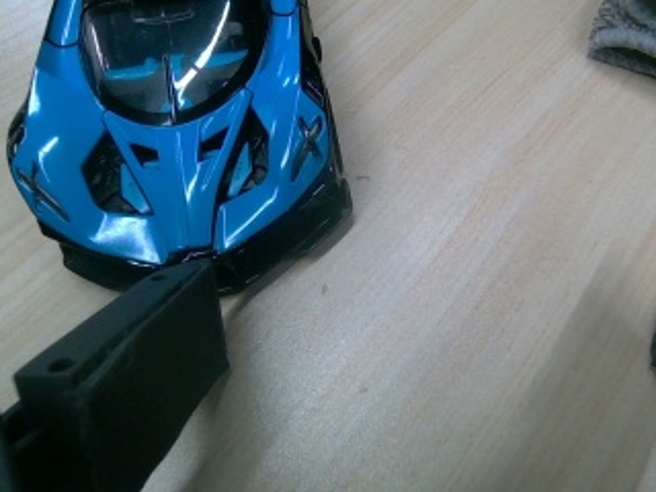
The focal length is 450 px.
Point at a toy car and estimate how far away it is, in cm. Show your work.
Location: (175, 158)
Edge pixels: (7, 145), (337, 145)
Size in the image = 337 − 7 = 330 px
True size ≈ 6.9 cm
Depth = focal length × true size / size in the image = 450 × 6.9 / 330 = 9.4 cm
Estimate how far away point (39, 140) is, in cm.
9.3
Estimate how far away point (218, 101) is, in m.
0.099
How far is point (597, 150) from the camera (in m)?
0.124
